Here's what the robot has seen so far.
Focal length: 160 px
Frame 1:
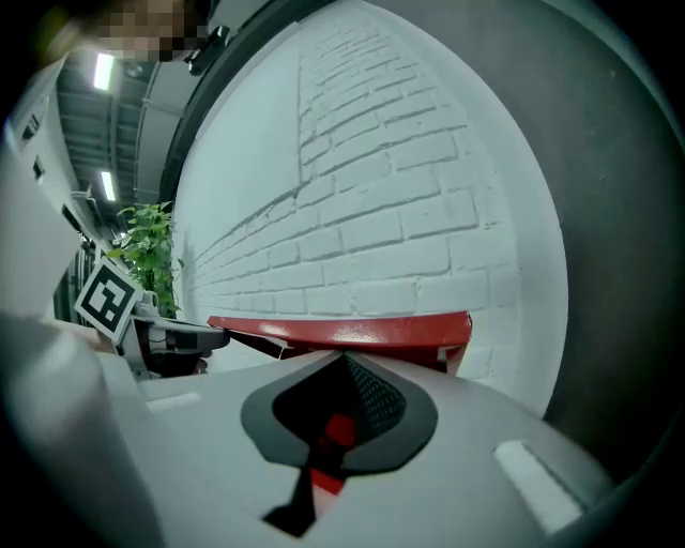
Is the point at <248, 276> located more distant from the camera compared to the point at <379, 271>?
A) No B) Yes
B) Yes
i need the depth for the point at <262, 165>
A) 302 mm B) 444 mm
B) 444 mm
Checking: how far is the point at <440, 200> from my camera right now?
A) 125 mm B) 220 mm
B) 220 mm
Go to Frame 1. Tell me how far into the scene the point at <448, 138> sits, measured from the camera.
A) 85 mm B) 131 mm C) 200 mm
C) 200 mm
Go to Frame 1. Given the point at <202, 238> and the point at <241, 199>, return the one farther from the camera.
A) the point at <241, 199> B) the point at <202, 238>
B) the point at <202, 238>
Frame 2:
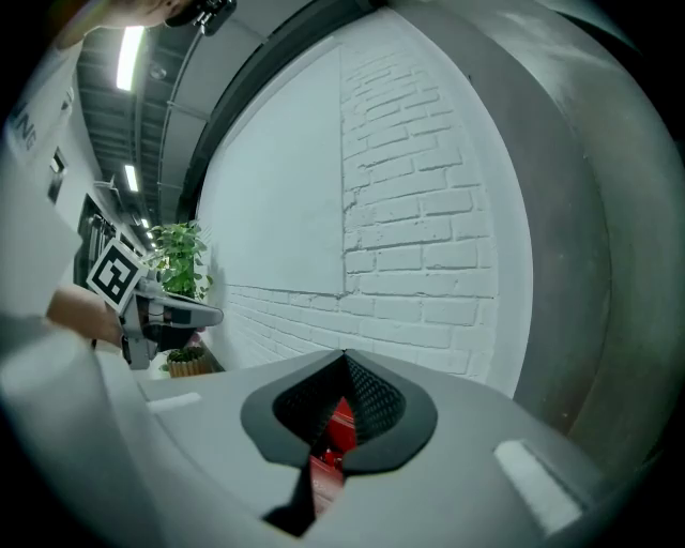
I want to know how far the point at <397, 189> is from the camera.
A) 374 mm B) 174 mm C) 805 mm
A) 374 mm
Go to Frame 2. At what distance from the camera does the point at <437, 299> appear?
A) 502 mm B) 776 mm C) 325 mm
C) 325 mm
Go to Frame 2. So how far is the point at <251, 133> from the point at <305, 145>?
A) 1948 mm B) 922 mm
B) 922 mm
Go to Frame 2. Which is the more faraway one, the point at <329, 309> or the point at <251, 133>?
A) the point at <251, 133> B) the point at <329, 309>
A) the point at <251, 133>
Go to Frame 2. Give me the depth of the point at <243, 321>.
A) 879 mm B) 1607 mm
A) 879 mm
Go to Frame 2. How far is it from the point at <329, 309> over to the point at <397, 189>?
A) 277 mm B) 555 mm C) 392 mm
C) 392 mm
